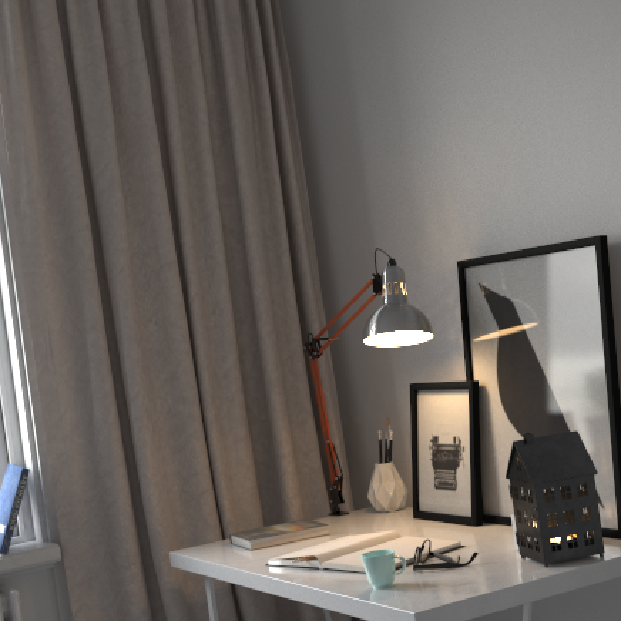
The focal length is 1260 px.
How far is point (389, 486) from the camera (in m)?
3.260
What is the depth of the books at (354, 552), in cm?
272.6
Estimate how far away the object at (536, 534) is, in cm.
257.5
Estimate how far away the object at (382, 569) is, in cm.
240.5
